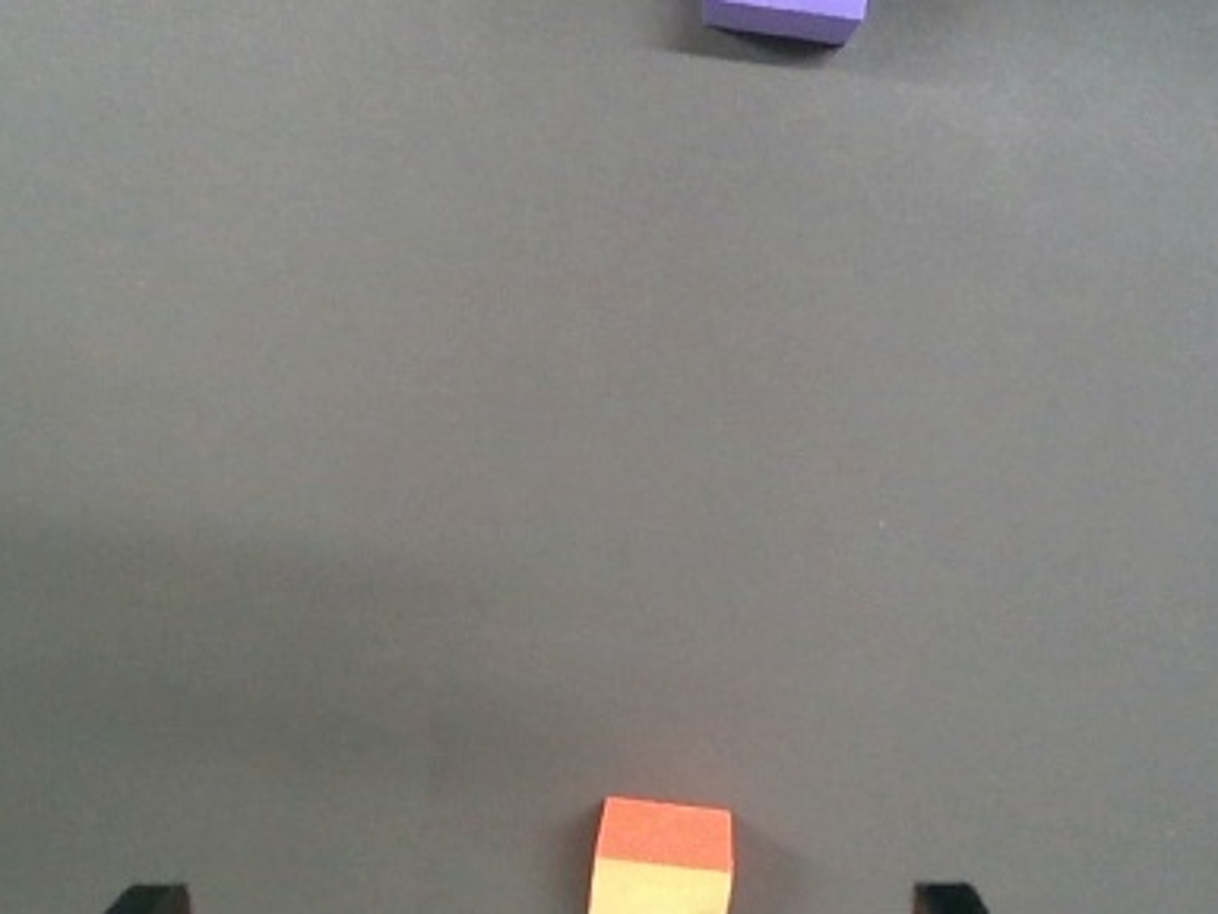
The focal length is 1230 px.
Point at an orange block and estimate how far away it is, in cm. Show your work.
Pixel: (659, 855)
Edge pixels: (594, 890), (726, 906)
Apparent span = √((726 − 594)² + (906 − 890)²) = 133 px
Real span ≈ 5.8 cm
Distance = focal length × real span ÷ apparent span = 1230 × 5.8 ÷ 133 = 53.6 cm
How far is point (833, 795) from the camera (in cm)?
58.1
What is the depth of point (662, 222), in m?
0.536
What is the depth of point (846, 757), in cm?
57.7
